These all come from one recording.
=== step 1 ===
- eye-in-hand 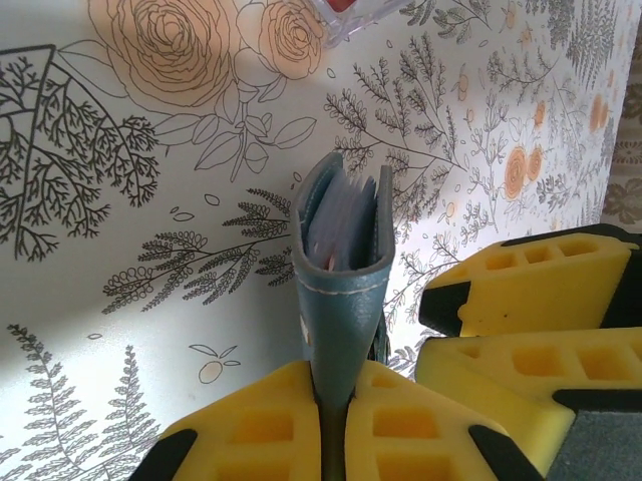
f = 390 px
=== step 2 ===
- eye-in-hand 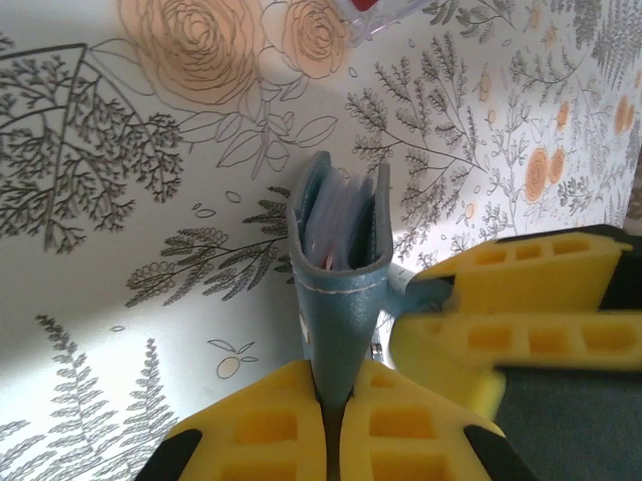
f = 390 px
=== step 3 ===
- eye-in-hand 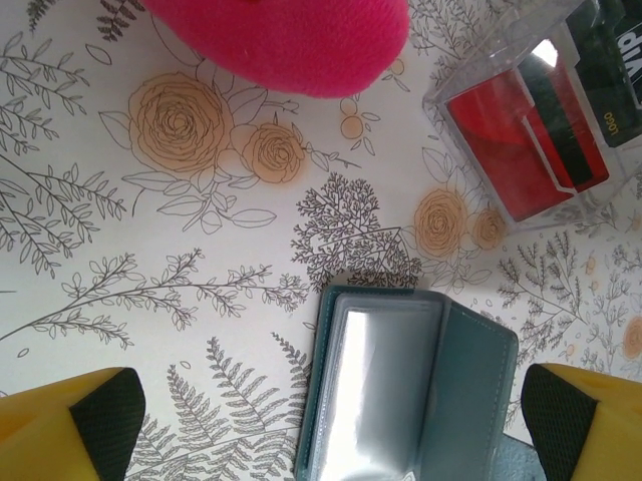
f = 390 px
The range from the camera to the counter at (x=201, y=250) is 166 mm.
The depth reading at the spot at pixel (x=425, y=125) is 213 mm.
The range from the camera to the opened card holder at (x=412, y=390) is 217 mm.
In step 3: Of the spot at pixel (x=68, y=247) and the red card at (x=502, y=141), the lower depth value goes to the spot at pixel (x=68, y=247).
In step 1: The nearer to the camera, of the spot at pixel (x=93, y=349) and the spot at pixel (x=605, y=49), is the spot at pixel (x=93, y=349).
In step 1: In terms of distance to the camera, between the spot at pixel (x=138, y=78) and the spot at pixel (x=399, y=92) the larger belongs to the spot at pixel (x=399, y=92).
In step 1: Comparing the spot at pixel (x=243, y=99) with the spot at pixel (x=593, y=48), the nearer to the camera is the spot at pixel (x=243, y=99).
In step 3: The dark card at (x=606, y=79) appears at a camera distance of 209 mm.
